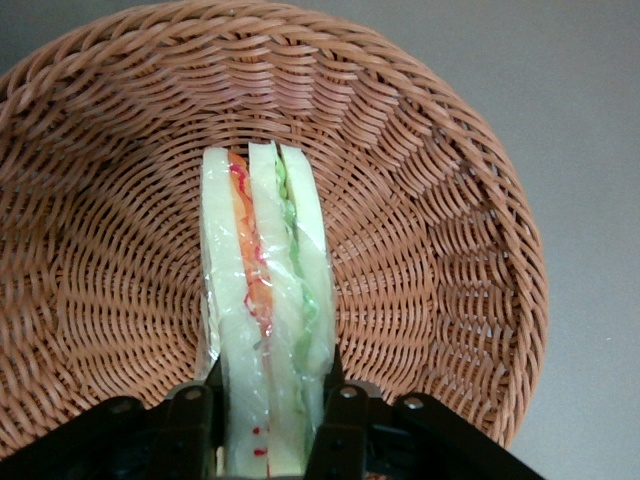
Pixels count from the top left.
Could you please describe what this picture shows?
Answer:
A black gripper is at a sandwich wrapped in clear plastic, with a round woven brown basket beneath it on a grey surface.
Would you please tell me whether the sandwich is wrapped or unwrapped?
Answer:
Wrapped in clear plastic
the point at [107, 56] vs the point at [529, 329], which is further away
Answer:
the point at [529, 329]
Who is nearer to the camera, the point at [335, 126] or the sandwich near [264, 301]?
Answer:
the sandwich near [264, 301]
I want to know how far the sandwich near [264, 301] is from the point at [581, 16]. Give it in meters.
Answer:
0.243 metres
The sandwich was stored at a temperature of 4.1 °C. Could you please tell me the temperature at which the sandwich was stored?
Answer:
The sandwich was stored at 4.1 °C.
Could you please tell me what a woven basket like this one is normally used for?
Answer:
Holding or carrying items
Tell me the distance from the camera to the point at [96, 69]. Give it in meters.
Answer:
0.161 metres
